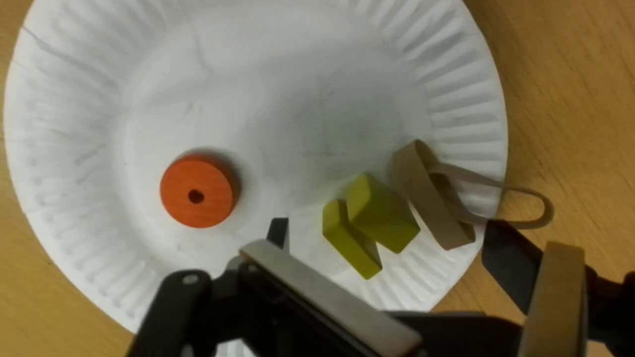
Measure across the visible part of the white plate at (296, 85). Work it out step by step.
Real size ≈ 22.1 cm
Opposite edges: (9, 165), (505, 165)
Size in pixels = 505 - 9 = 496 px
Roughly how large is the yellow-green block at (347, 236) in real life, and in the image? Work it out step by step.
Real size ≈ 4.0 cm
Opposite edges: (324, 207), (376, 273)
Size in pixels = √((376 - 324)² + (273 - 207)²) = 84 px
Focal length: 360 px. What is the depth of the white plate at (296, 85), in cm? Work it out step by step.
Depth = focal length · real size / size in pixels = 360 · 22.1 / 496 = 16.0 cm
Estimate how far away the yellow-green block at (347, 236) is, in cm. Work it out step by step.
Depth = focal length · real size / size in pixels = 360 · 4.0 / 84 = 17.1 cm
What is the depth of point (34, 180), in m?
0.166
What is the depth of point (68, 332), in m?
0.228
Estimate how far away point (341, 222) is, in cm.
16.6
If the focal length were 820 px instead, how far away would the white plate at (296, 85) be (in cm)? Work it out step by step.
Depth = focal length · real size / size in pixels = 820 · 22.1 / 496 = 36.5 cm
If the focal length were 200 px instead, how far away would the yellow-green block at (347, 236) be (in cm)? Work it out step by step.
Depth = focal length · real size / size in pixels = 200 · 4.0 / 84 = 9.5 cm
